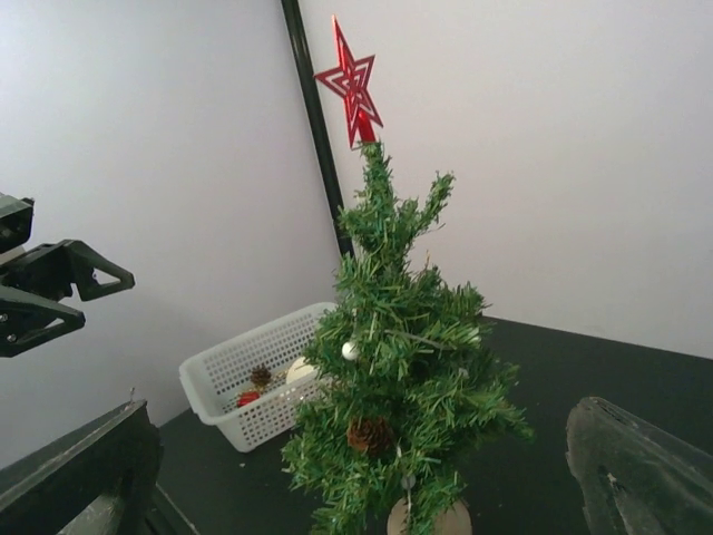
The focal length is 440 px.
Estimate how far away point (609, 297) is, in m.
0.78
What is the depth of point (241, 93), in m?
0.97
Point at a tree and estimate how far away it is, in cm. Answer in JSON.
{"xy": [397, 411], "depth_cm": 38.5}
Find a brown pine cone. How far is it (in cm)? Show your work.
Position in the image: (370, 435)
Opposite edges: (348, 438), (392, 435)
Size in pixels = √((392 - 348)² + (438 - 435)²) = 44 px
Physical size ≈ 3.8 cm
Depth = focal length × physical size / size in pixels = 440 × 3.8 / 44 = 38.0 cm
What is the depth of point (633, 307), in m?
0.75
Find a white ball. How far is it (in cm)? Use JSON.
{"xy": [350, 351], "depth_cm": 35.2}
